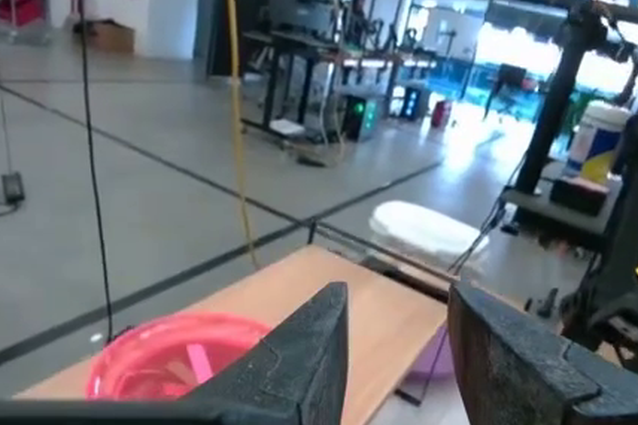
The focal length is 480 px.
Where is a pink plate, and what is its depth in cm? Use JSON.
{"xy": [167, 360], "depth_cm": 36.6}
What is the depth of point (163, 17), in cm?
612.4
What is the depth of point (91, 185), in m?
2.880
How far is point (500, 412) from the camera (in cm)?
7.7
